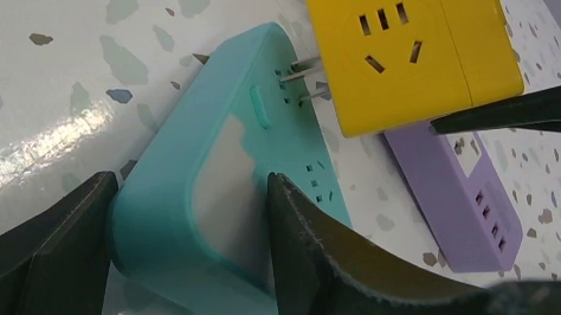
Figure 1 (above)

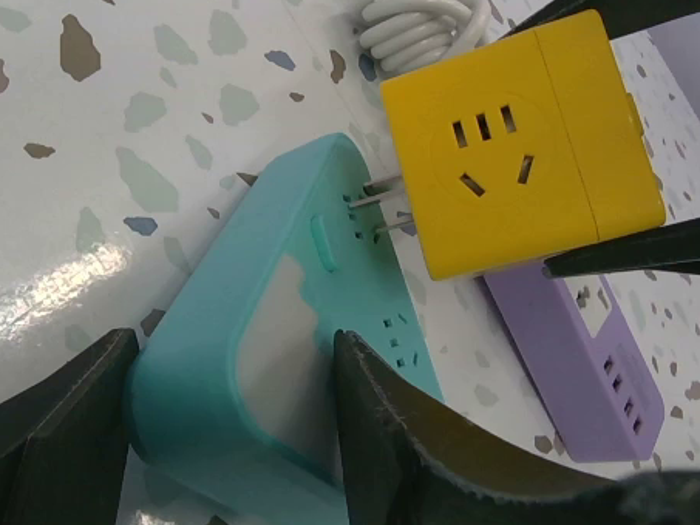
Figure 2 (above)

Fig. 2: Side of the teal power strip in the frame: left.
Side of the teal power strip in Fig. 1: left.
